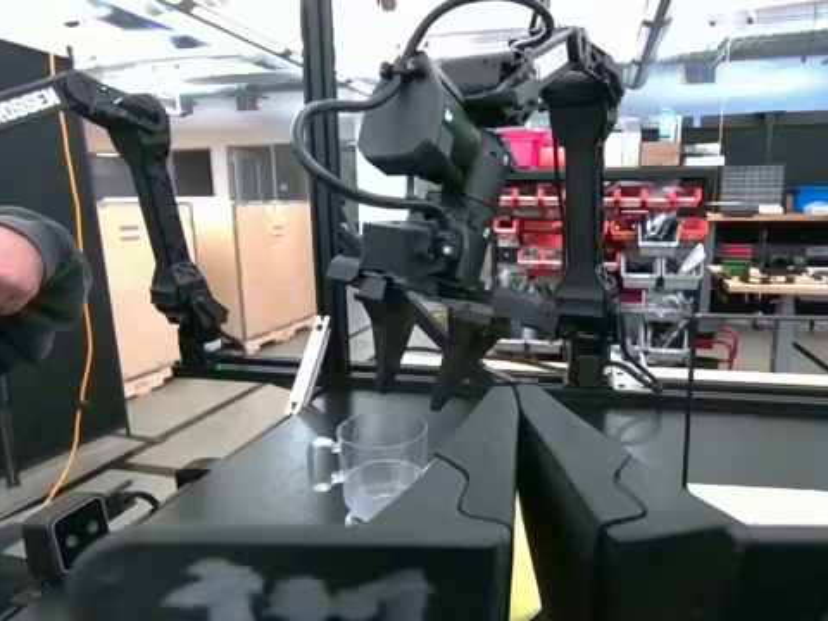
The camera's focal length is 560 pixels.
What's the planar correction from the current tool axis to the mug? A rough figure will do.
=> About 0.07 meters to the left and 0.22 meters down.
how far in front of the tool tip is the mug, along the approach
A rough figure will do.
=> The mug: 0.30 meters.
